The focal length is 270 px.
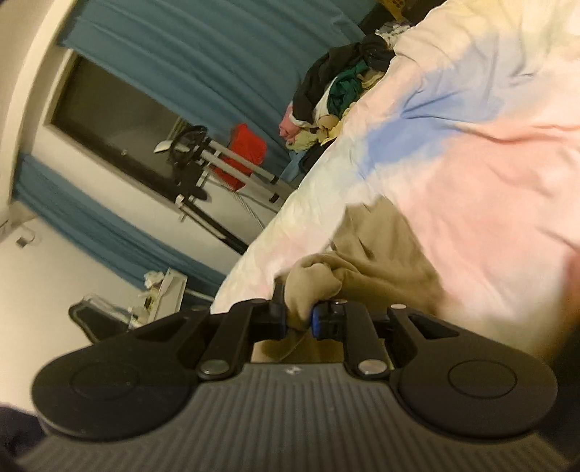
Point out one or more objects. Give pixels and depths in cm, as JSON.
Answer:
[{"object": "metal stand", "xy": [218, 160], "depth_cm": 113.6}]

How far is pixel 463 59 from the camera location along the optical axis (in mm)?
364

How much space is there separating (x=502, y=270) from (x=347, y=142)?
1.565 ft

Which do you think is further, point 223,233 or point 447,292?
point 223,233

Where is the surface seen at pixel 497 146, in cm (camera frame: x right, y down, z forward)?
(25.4, -9.9, 25.7)

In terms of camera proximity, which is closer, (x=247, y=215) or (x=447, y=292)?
(x=447, y=292)

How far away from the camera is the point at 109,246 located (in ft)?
5.638

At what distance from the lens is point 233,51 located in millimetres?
1321

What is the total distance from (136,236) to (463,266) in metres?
2.001

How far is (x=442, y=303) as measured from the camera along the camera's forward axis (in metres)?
0.244

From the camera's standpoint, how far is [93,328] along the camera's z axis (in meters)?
1.293

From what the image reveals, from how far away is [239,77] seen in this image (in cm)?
141.6

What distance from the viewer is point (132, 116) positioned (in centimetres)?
158.4

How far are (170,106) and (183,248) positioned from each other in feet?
3.485

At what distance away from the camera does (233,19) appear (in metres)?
1.226

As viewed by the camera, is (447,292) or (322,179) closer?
(447,292)

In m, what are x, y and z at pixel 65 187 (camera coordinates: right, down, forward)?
(-1.739, -0.287, 1.479)

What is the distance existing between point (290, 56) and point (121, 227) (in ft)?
5.371
